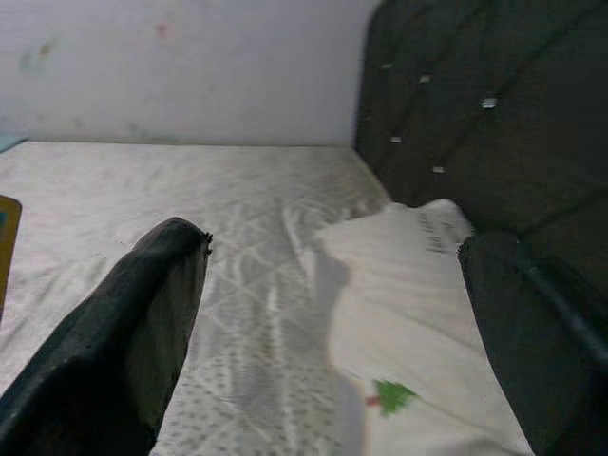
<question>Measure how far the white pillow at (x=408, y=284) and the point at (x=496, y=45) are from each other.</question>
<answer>18.2 inches</answer>
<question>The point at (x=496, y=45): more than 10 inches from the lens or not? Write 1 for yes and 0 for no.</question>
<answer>1</answer>
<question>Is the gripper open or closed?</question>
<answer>It is open.</answer>
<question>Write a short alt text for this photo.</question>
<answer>A robot gripper's view across a bed with a patterned sheet, a white cloth item and a dark padded headboard.</answer>
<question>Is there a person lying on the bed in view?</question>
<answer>No, there isn't.</answer>
